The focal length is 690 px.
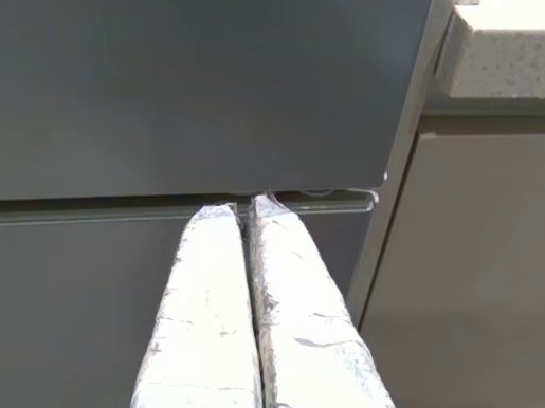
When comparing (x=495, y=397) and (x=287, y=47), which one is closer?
(x=287, y=47)

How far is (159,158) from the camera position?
29.2cm

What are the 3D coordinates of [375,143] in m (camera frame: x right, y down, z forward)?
(0.044, -0.026, 0.314)

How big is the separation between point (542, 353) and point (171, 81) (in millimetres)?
458

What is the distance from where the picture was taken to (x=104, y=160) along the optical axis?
28.6 centimetres

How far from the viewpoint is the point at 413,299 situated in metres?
0.521

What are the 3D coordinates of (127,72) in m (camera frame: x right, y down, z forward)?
(-0.056, -0.051, 0.264)

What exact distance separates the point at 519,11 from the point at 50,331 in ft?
0.976

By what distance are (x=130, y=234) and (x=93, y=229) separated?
1.7 centimetres

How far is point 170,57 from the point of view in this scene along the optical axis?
10.40 inches

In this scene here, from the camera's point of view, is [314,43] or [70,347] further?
[70,347]

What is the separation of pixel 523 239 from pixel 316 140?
25.0 centimetres

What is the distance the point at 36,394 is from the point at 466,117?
11.72 inches

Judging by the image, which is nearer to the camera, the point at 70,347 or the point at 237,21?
the point at 237,21

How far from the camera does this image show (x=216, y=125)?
289 mm

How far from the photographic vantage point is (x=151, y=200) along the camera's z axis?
0.309 meters

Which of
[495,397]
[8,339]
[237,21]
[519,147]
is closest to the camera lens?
[237,21]

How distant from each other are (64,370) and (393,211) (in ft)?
0.760

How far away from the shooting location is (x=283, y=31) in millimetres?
268

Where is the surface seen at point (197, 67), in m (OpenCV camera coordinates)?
(-0.030, -0.053, 0.269)

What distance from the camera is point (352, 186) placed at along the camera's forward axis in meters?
0.328

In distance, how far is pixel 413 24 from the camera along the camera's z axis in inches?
10.99

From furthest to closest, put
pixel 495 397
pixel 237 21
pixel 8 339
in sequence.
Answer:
pixel 495 397, pixel 8 339, pixel 237 21
